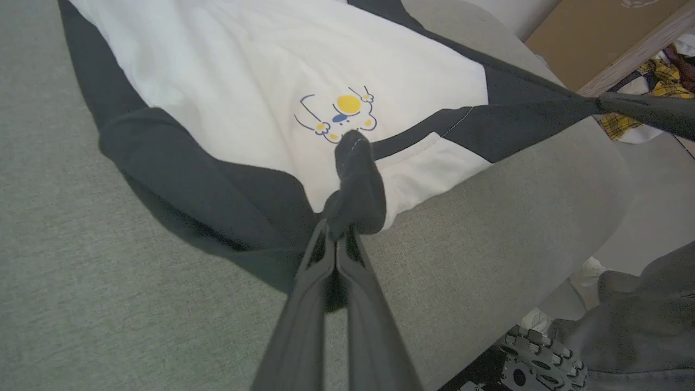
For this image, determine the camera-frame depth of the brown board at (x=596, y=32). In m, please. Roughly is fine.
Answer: 0.74 m
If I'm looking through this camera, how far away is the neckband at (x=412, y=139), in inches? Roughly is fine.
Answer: 10 in
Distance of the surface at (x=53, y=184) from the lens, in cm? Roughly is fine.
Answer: 16 cm
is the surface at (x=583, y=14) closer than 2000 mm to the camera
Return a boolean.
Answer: true
